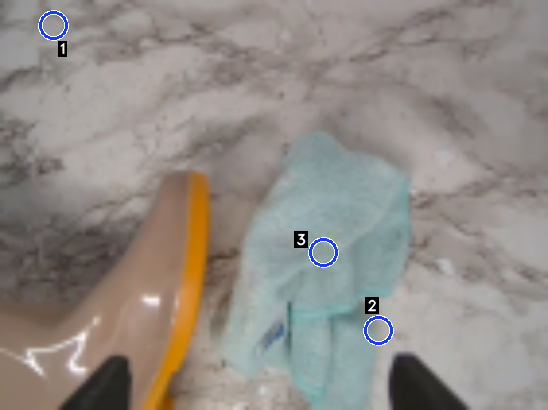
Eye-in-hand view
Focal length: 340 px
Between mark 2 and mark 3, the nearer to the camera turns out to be mark 3.
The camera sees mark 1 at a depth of 31.9 cm.
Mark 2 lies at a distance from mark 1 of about 40.3 cm.
